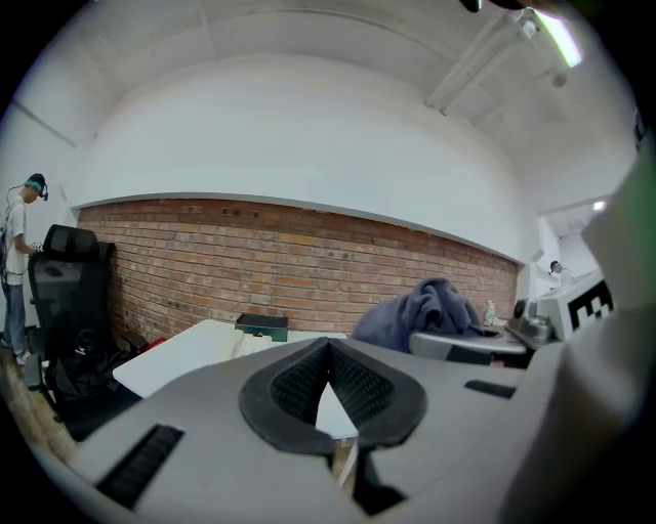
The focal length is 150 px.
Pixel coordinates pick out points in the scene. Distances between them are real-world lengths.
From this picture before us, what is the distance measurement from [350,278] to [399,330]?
0.742 metres

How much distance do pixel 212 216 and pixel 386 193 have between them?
101.9 cm

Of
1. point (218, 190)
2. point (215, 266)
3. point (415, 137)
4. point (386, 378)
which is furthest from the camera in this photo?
point (415, 137)

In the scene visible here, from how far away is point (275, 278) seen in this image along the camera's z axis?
0.817 meters

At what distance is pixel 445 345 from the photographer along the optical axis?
101 millimetres

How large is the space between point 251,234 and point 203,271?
0.362 meters

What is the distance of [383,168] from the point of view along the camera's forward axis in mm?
798

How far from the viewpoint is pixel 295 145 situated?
71.9 centimetres

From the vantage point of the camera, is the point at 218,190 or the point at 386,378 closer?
the point at 386,378

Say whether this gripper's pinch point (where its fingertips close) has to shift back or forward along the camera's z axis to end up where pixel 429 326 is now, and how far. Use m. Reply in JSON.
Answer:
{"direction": "forward", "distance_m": 0.021}

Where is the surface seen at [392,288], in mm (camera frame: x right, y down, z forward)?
(406, 167, 929)

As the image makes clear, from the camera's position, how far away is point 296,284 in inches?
32.87

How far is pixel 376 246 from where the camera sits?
925 millimetres

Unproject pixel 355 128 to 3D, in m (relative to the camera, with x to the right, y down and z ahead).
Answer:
(0.170, -0.832, 0.777)

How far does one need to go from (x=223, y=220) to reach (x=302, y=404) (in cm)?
97.9

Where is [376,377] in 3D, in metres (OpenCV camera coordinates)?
(0.023, 0.054, 0.061)

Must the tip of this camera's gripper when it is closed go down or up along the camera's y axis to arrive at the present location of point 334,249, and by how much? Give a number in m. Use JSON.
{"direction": "up", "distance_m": 0.126}

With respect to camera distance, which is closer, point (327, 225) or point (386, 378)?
point (386, 378)

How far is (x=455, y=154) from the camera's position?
3.020ft

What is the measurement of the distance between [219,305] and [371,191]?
1057 mm

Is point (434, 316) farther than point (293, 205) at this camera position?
No

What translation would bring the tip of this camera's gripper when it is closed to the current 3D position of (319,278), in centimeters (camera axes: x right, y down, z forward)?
(-5.5, 4.2, 74.6)

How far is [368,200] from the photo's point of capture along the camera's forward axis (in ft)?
2.547

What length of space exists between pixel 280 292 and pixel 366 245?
1.868 feet

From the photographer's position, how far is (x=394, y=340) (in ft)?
0.477

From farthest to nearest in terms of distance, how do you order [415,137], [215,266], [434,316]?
[415,137], [215,266], [434,316]

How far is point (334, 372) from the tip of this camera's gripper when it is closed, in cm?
2.9
